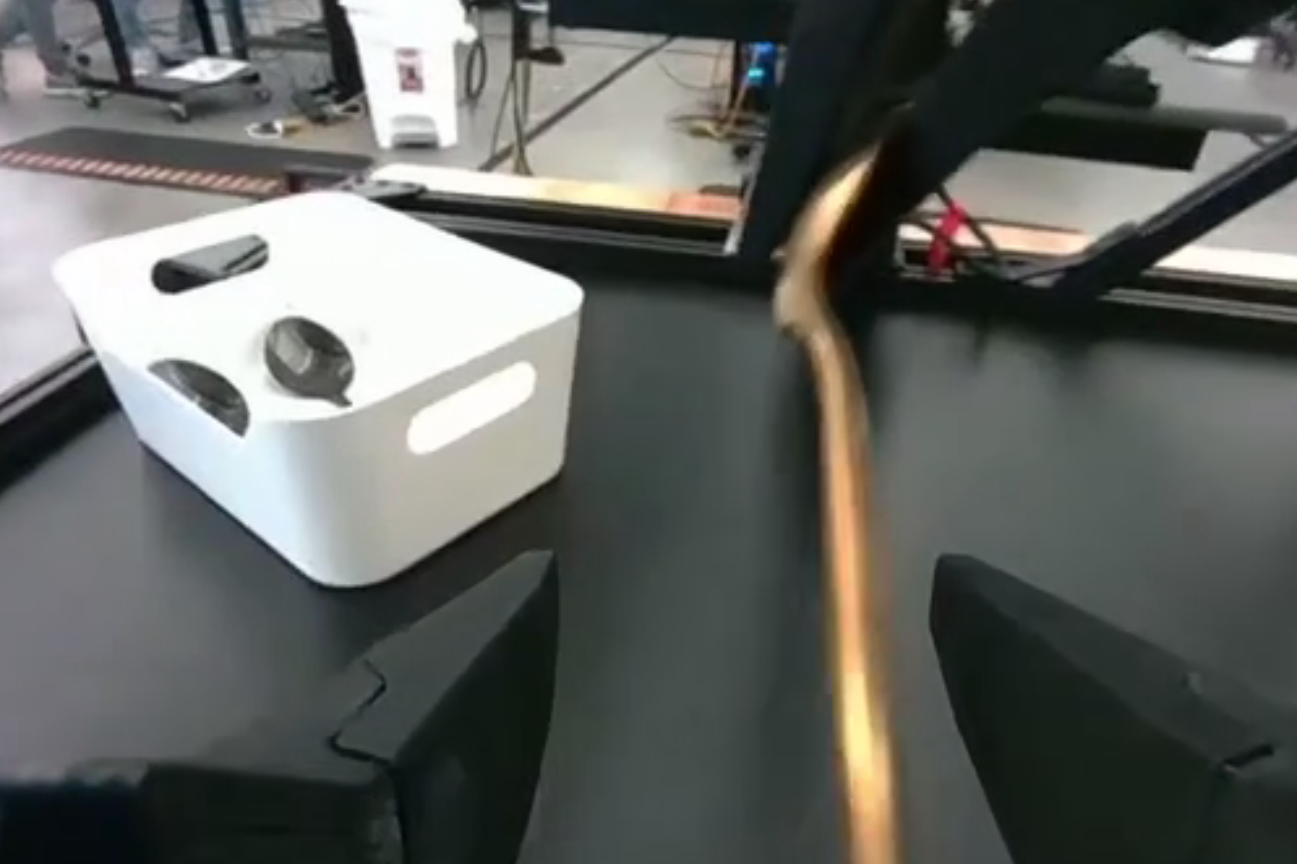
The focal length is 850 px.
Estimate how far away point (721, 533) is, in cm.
34.7
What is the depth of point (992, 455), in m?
0.403
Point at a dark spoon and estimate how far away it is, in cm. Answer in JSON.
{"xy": [309, 358], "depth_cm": 40.6}
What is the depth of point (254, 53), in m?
4.117
